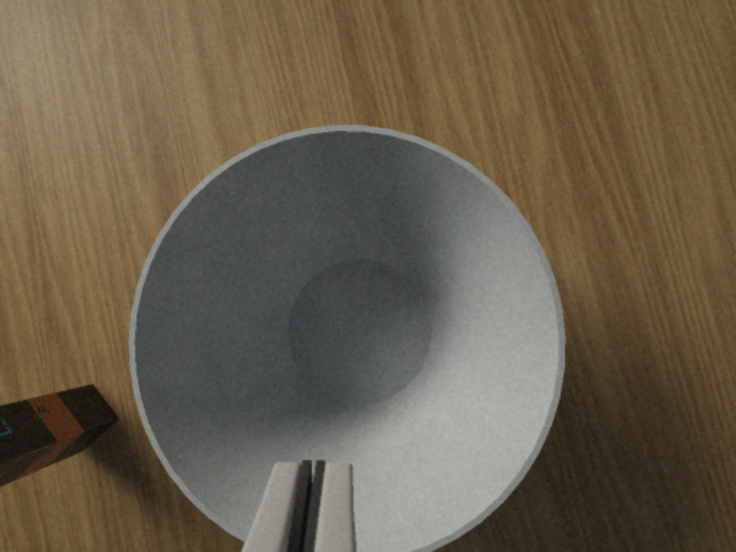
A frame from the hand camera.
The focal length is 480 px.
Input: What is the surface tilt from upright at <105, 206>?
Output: approximately 90 deg
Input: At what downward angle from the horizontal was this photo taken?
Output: approximately 84 deg
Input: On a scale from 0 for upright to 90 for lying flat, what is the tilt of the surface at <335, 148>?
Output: approximately 29 deg
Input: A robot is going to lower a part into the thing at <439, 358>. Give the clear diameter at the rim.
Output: approximately 140 millimeters
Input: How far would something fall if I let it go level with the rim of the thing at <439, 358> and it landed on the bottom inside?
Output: approximately 63 millimeters
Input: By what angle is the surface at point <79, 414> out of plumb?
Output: approximately 0 deg
